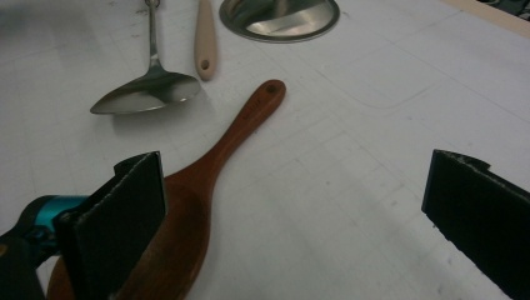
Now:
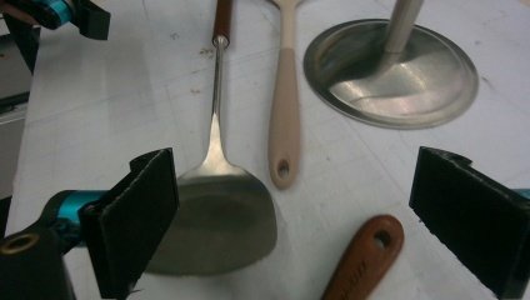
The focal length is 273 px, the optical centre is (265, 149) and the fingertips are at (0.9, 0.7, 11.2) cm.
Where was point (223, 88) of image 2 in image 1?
[157, 30]
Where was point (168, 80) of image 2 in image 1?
[110, 31]
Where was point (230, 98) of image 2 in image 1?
[164, 37]
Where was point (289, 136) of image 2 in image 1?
[208, 47]
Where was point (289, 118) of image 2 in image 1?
[207, 37]
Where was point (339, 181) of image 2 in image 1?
[246, 73]
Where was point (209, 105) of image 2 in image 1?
[147, 42]
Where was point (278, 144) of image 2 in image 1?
[200, 52]
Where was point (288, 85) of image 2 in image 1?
[206, 19]
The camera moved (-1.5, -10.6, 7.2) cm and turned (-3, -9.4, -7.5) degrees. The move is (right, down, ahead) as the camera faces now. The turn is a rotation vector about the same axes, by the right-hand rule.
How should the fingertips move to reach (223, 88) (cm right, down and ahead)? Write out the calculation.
Match in image 1: (157, 30)
Lens distortion: small
With the camera's turn undone = (157, 30) rotated by (3, 9.4, 7.5) degrees = (221, 8)
Parallax in y = 8 − 88 = -80 px
Pixels from centre = 8 − 149 = -141 px
Depth = (focal length × move down − pixels from centre × move ahead) ÷ parallax = (273 × (-10.6) − (-141) × 7.2) ÷ (-80) = (-2893.8 − (-1015.2)) ÷ (-80) = -1878.6 ÷ (-80) = 23.5 cm
Right of the camera = (x − centre x) × depth ÷ focal length = (223 − 265) × 23.5 ÷ 273 = -3.6 cm
Down from the camera = (y − centre y) × depth ÷ focal length = (88 − 149) × 23.5 ÷ 273 = -5.3 cm
Offset = (right, down, depth) − fingertips = (-3.6, -5.3, 23.5) − (0.9, 0.7, 11.2) = (-4.5, -6.0, 12.3) cm
Between the fingers? no
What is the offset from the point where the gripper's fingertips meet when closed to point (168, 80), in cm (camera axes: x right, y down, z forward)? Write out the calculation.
Match in image 1: (110, 31)
Lens distortion: small
With the camera's turn undone = (110, 31) rotated by (3, 9.4, 7.5) degrees = (178, 7)
Parallax in y = 7 − 80 = -73 px
Pixels from centre = 7 − 149 = -142 px
Depth = (focal length × move down − pixels from centre × move ahead) ÷ parallax = (273 × (-10.6) − (-142) × 7.2) ÷ (-73) = (-2893.8 − (-1022.4)) ÷ (-73) = -1871.4 ÷ (-73) = 25.6 cm
Right of the camera = (x − centre x) × depth ÷ focal length = (168 − 265) × 25.6 ÷ 273 = -9.1 cm
Down from the camera = (y − centre y) × depth ÷ focal length = (80 − 149) × 25.6 ÷ 273 = -6.5 cm
Offset = (right, down, depth) − fingertips = (-9.1, -6.5, 25.6) − (0.9, 0.7, 11.2) = (-10.0, -7.2, 14.4) cm
Between the fingers? no
